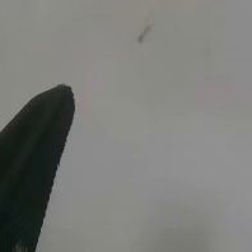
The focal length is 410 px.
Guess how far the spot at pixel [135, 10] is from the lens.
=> Roughly 13.1 inches.
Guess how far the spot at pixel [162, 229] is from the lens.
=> Roughly 10.3 inches.
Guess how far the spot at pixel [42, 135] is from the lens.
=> Roughly 4.0 inches.
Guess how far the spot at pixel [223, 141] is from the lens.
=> Roughly 10.8 inches.
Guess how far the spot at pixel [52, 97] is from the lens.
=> Roughly 4.5 inches.
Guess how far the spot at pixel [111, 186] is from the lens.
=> Roughly 11.1 inches.
